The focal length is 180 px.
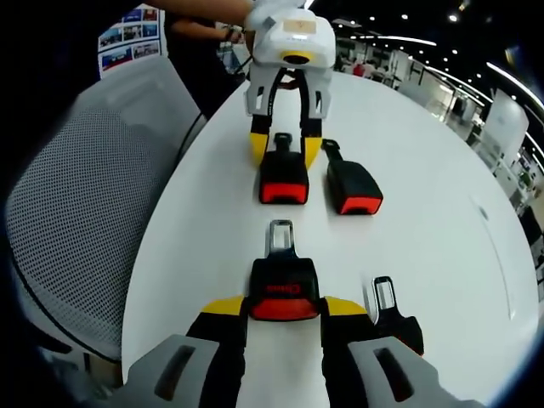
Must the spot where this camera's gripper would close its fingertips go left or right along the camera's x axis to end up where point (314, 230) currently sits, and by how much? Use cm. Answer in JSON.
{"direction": "right", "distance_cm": 3.2}

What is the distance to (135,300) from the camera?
0.116m

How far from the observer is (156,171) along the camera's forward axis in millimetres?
234

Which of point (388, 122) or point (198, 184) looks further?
point (388, 122)

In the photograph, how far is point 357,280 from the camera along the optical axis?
0.468 ft

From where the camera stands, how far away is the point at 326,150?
0.850ft

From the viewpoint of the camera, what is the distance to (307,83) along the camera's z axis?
0.555 feet

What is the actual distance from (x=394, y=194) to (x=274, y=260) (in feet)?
0.641

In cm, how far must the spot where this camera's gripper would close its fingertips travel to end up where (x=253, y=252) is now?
5.0

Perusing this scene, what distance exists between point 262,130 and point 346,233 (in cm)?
14.7

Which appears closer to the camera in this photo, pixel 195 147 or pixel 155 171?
pixel 155 171

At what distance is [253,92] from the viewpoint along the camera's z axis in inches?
6.65

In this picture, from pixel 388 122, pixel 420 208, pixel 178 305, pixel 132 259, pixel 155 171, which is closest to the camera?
pixel 178 305

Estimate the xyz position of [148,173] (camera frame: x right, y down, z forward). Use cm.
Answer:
(-19.7, -5.6, 21.7)

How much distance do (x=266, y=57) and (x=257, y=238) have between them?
0.176m

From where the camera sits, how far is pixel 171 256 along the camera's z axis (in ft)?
0.494

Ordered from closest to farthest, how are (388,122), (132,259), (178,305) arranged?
(178,305), (132,259), (388,122)

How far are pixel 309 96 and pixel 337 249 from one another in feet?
0.565

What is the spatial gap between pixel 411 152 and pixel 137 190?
50.7 cm

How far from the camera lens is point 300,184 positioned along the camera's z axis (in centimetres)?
17.6

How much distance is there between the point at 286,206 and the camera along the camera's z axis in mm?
193

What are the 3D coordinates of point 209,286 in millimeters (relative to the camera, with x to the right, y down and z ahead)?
(-59, 64, 136)

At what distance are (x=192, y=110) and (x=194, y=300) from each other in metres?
0.366

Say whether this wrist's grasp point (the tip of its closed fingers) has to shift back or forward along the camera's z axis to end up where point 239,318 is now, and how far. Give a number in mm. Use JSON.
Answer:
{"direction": "back", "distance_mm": 48}

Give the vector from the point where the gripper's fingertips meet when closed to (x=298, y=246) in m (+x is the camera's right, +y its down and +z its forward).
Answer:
(0.014, -0.029, 0.038)

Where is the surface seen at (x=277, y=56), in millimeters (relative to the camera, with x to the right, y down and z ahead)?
(-1, -143, 121)

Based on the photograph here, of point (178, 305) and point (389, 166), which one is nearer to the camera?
point (178, 305)
